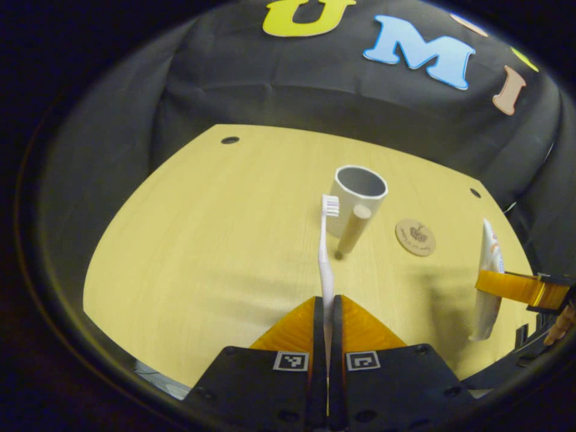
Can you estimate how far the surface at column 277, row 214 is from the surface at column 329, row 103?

492 millimetres

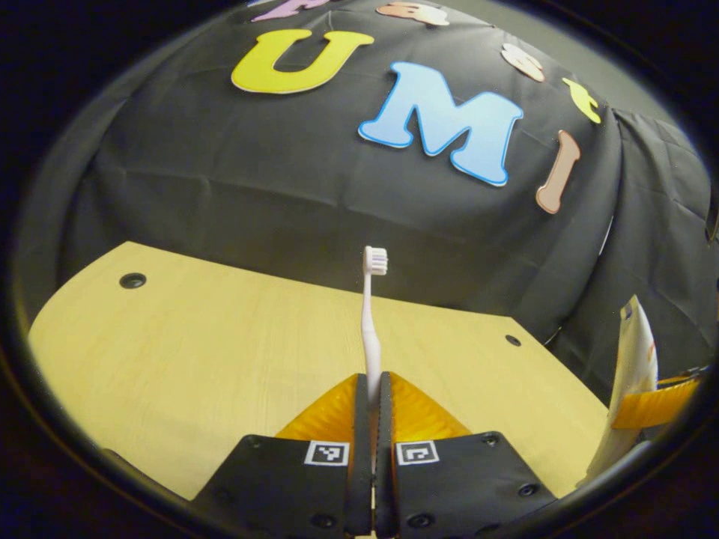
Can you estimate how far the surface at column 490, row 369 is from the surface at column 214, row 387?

486 millimetres

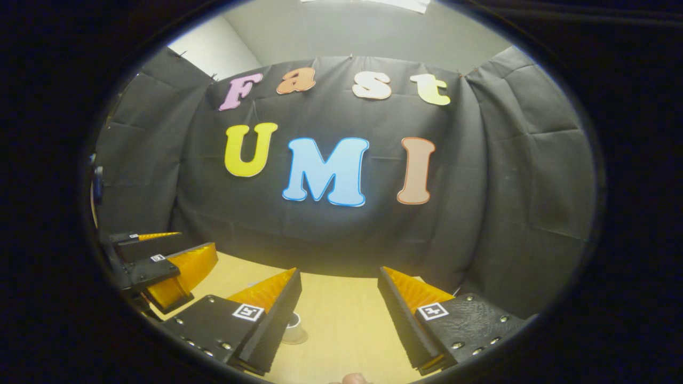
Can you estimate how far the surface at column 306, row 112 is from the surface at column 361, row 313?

958 millimetres

